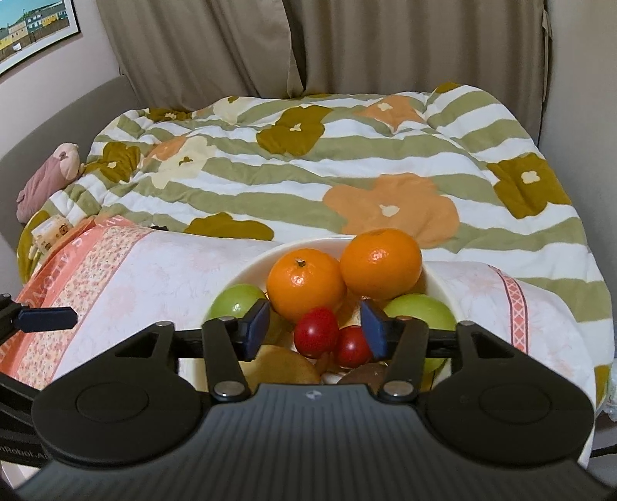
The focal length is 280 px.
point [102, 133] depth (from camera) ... 107.3 centimeters
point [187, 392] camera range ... 5.3 centimeters
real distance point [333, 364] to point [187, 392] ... 14.9 centimeters
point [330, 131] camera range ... 76.2 centimeters
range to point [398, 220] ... 54.1 centimeters
